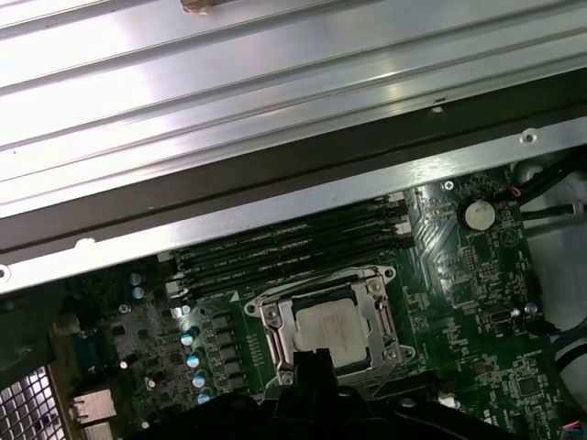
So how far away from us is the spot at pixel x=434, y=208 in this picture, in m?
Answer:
0.241
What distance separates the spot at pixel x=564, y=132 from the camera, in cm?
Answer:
9.1
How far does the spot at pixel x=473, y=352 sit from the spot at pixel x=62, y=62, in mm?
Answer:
351
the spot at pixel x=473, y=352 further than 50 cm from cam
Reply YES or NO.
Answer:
NO
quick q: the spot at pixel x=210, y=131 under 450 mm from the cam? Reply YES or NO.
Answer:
YES
